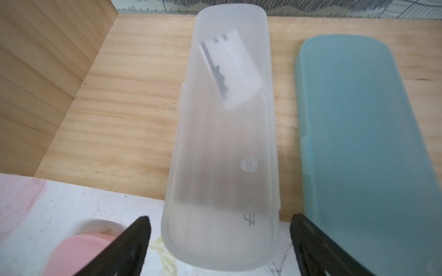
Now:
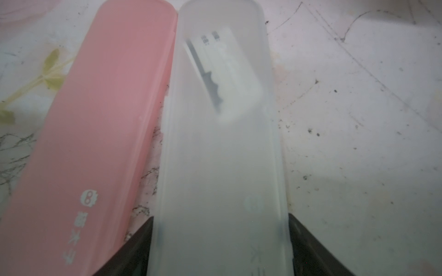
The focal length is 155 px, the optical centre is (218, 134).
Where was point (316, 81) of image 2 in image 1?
out of view
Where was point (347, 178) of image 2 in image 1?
out of view
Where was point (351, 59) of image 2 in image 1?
out of view
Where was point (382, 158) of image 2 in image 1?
out of view
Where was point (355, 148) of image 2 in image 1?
out of view
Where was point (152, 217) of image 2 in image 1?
moved
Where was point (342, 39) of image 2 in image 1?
[279, 271]
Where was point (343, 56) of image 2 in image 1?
out of view
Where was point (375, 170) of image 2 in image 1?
out of view
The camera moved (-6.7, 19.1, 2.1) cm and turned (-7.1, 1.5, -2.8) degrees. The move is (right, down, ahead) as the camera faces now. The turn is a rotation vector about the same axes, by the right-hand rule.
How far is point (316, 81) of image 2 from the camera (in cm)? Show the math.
In image 1: out of view, so can't triangulate
Depth ≈ 13.4 cm
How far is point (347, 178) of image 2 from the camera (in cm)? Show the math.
In image 1: out of view, so can't triangulate
Depth ≈ 11.3 cm
